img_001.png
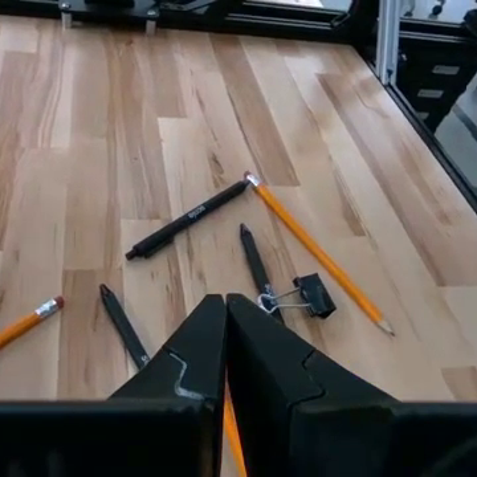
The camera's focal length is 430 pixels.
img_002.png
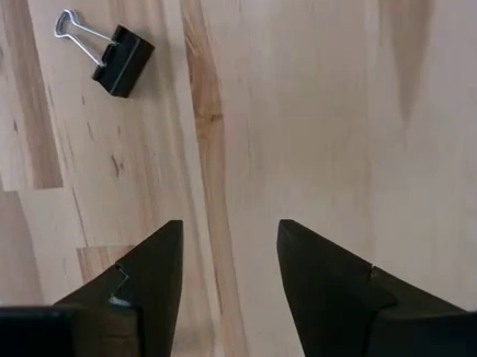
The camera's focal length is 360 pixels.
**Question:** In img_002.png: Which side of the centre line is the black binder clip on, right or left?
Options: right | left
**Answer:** left

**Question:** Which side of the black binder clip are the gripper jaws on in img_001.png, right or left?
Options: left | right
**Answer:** left

